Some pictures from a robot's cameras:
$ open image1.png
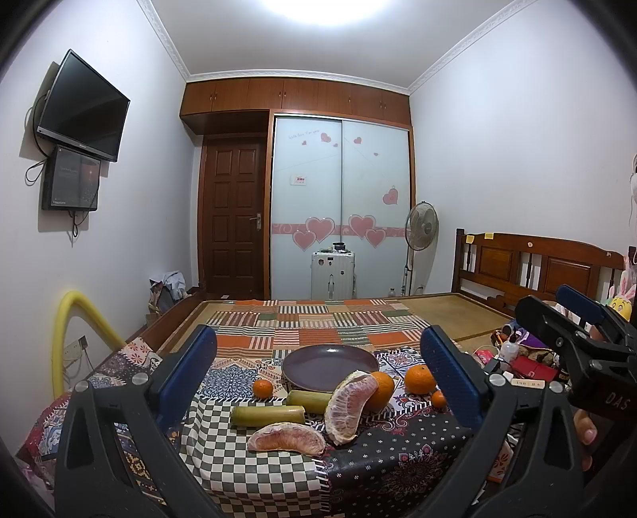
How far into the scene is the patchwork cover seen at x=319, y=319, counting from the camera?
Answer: About 1.28 meters from the camera.
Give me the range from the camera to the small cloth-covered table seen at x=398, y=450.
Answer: 0.24 meters, roughly.
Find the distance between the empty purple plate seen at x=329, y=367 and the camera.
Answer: 0.48 meters.
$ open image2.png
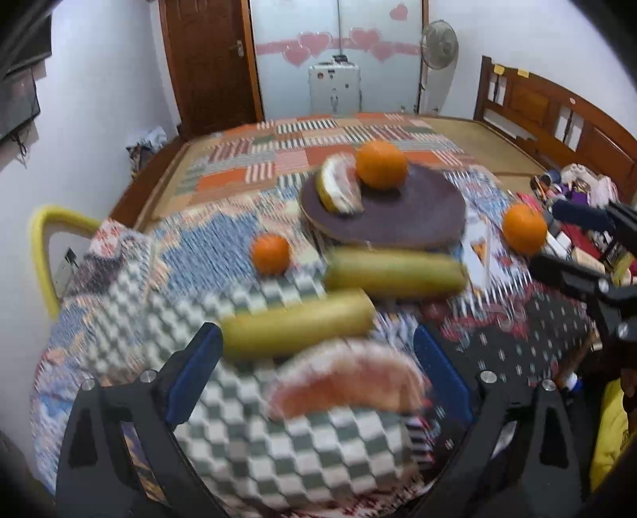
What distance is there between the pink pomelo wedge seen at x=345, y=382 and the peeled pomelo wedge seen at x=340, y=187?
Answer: Around 0.20 meters.
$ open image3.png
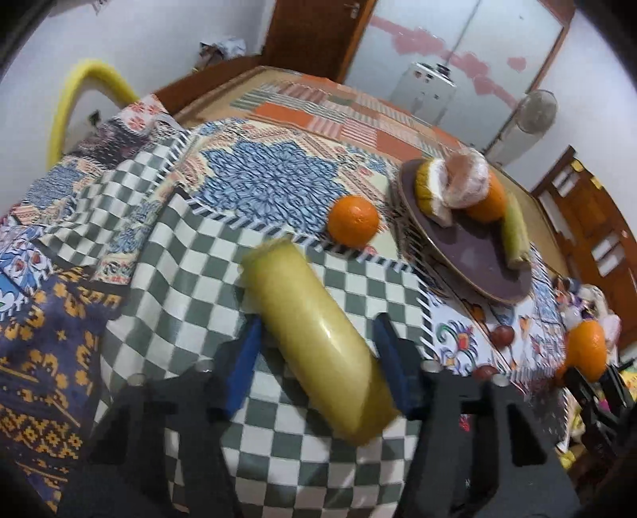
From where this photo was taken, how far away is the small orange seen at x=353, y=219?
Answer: It's 0.16 meters away.
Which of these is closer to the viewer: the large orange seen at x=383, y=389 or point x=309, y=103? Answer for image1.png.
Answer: the large orange seen at x=383, y=389
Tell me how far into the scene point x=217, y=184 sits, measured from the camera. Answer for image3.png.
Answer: Maybe 0.18 meters.
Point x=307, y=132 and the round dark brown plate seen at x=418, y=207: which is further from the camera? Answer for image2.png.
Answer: The more distant is point x=307, y=132.
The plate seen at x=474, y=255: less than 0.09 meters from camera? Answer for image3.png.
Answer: no
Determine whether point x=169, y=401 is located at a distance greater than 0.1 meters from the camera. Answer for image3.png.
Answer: no
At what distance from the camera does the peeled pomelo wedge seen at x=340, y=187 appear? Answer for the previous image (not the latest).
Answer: Depth: 0.26 meters.
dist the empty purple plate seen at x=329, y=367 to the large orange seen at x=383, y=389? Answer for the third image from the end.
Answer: Best guess: 0.18 meters.
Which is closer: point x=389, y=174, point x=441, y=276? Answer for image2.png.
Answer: I'd say point x=441, y=276.
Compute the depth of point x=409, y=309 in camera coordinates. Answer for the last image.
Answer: Its depth is about 0.16 meters.
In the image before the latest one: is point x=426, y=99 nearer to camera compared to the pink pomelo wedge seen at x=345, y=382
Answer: no
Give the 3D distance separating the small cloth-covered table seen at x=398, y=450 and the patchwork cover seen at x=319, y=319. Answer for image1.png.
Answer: It comes to 1.05 meters.
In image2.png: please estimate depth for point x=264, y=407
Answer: It's 0.14 meters away.
